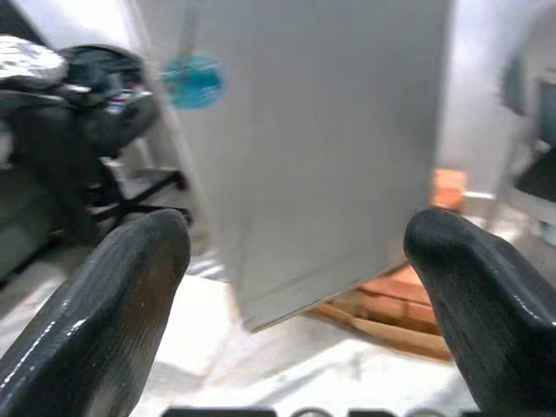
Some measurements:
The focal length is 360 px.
Looking through the camera, the spot at pixel (155, 244) is about 3.1 inches away.
Of the spot at pixel (196, 34) and the spot at pixel (241, 256), the camera is closer to the spot at pixel (196, 34).
From where the picture was taken, the spot at pixel (25, 127) is about 38.3 inches away.
Looking through the camera, the spot at pixel (467, 318) is about 2.9 inches away.
The depth of the spot at pixel (413, 334) exceeds that of the spot at pixel (532, 349) by 30.8 inches.
The spot at pixel (155, 244) and the spot at pixel (25, 127) sit about 45.0 inches from each other.
Between the spot at pixel (532, 349) and the spot at pixel (467, 318), the distance is 0.6 inches.
